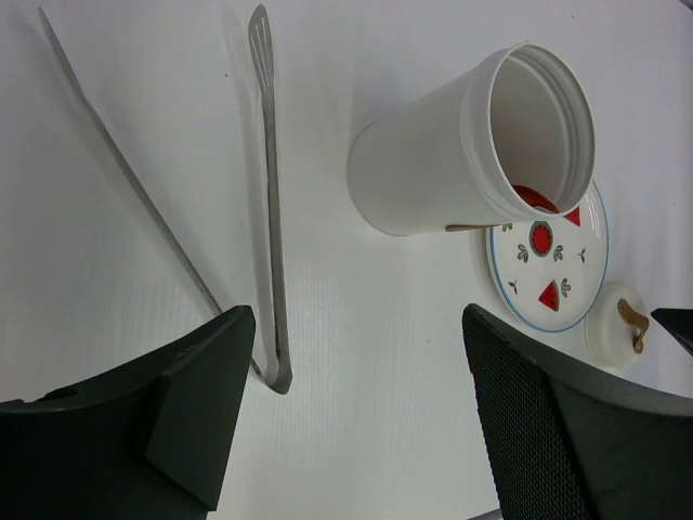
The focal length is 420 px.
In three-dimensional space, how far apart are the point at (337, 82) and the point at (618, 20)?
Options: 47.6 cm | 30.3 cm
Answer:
47.6 cm
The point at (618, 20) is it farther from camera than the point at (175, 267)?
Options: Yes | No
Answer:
Yes
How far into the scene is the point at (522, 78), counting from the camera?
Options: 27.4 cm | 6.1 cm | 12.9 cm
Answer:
27.4 cm
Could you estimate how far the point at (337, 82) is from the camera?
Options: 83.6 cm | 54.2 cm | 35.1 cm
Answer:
35.1 cm
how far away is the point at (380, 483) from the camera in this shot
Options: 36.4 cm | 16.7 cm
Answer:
36.4 cm
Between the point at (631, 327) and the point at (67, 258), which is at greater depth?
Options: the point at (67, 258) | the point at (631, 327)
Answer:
the point at (631, 327)
